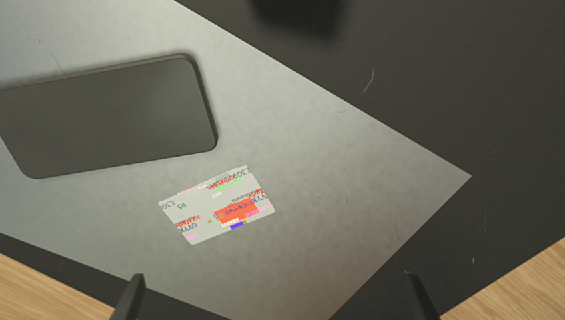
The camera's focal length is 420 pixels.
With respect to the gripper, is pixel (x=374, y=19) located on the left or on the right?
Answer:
Right.
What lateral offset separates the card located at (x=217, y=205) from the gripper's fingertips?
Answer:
0.052 meters left.
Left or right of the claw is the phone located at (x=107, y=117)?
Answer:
Left.
